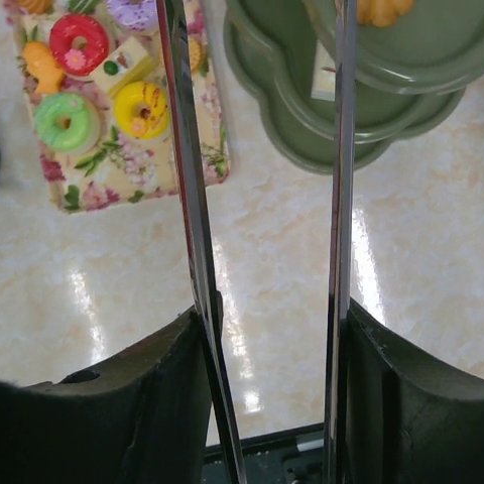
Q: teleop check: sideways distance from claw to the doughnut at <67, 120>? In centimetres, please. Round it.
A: Roughly 24 cm to the left.
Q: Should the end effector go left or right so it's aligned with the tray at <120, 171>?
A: The tray at <120, 171>? left.
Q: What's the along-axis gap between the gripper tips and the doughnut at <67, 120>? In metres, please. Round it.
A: 0.31 m forward.
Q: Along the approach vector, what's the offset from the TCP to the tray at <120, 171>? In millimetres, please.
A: Estimated 285 mm.
